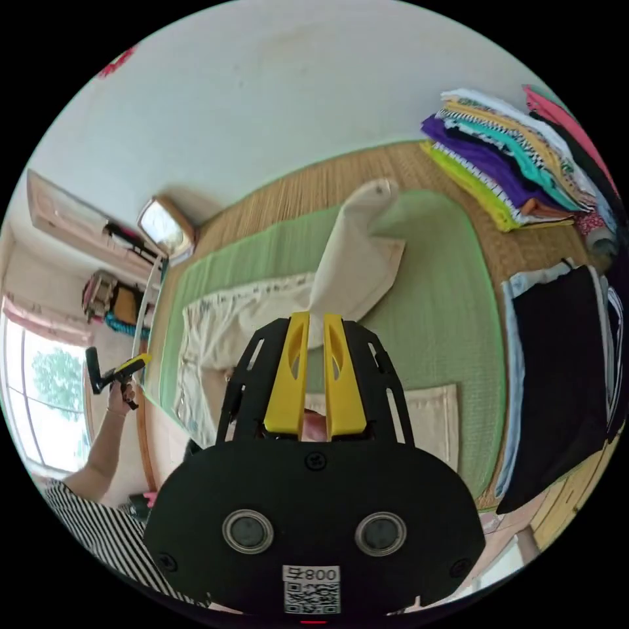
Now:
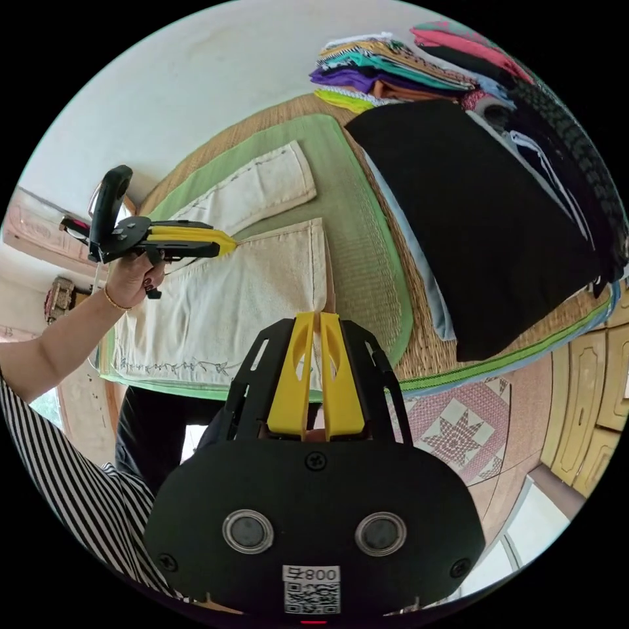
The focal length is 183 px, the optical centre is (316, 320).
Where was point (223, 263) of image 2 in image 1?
hidden
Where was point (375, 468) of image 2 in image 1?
on the gripper
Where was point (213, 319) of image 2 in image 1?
hidden
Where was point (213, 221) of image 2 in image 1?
hidden
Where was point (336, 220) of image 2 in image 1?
[470, 401]
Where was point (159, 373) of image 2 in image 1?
hidden
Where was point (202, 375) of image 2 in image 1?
hidden
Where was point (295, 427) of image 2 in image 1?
on the gripper
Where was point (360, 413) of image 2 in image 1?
on the gripper
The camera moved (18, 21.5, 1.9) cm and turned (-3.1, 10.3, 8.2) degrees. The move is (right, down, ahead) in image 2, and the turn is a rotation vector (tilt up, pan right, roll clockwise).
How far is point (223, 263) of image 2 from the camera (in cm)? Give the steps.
In image 1: hidden, so can't triangulate
Depth by eye ≈ 25.9 cm
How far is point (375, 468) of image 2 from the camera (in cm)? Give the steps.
In image 1: it moves with the camera, so can't triangulate
Depth by eye ≈ 4.2 cm
